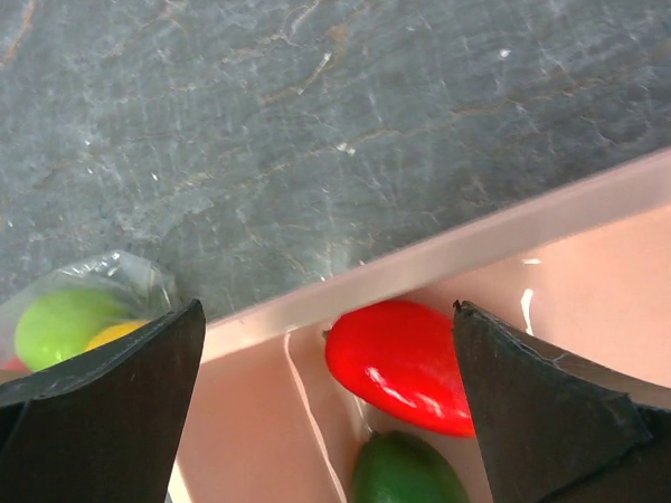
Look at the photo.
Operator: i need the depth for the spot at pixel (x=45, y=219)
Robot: 40.3cm
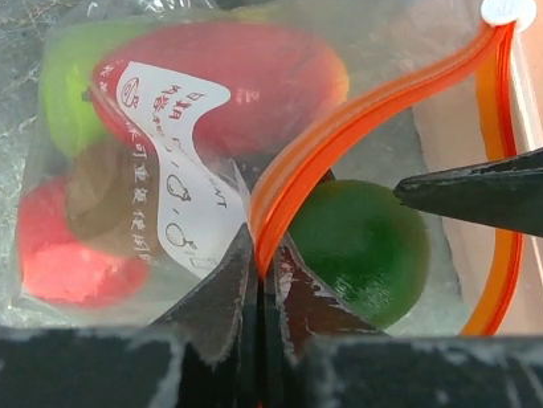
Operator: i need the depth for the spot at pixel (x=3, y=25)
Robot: 29.8cm
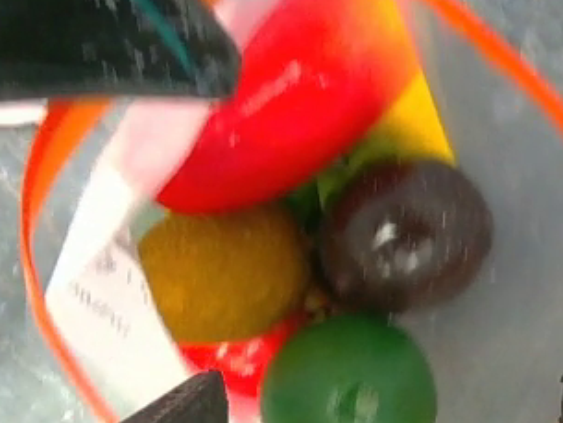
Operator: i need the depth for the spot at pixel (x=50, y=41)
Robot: 14.4cm
